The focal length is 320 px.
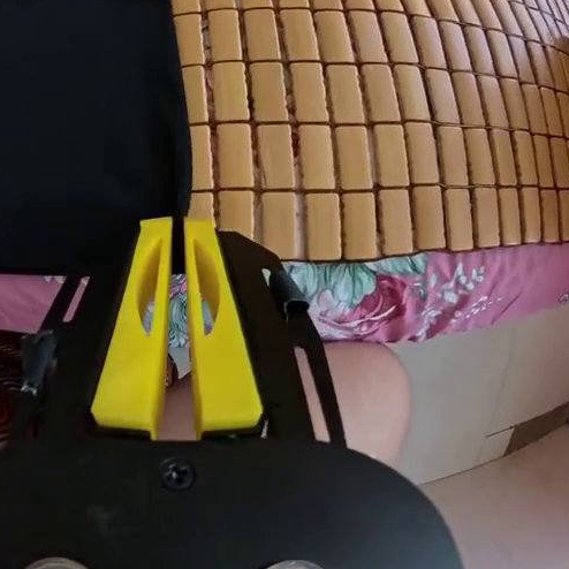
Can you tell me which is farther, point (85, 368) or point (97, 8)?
point (97, 8)

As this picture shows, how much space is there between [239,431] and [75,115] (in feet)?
0.721

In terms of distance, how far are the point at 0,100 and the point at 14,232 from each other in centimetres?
10.9

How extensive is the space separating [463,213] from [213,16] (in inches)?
8.92

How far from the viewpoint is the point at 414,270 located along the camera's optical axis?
22.8cm

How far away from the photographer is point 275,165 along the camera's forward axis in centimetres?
19.7

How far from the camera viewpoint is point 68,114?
0.540 feet

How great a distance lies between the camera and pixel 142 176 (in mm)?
182

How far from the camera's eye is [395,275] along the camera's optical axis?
0.742ft

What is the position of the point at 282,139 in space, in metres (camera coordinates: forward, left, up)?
(0.195, -0.002, 0.091)

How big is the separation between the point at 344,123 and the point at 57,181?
0.203 m

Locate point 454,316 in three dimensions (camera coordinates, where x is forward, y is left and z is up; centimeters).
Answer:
(25.7, -14.0, -2.9)

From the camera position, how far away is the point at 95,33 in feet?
0.509

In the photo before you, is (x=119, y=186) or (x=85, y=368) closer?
(x=85, y=368)

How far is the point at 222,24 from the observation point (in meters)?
0.173

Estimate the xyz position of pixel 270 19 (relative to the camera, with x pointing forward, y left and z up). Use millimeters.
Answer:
(177, -3, 180)

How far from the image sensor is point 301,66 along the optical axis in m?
0.188

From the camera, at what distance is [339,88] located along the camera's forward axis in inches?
7.69

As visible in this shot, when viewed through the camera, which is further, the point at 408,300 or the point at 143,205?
the point at 408,300

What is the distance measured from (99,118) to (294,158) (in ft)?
0.444

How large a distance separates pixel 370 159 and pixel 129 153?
16.2 cm
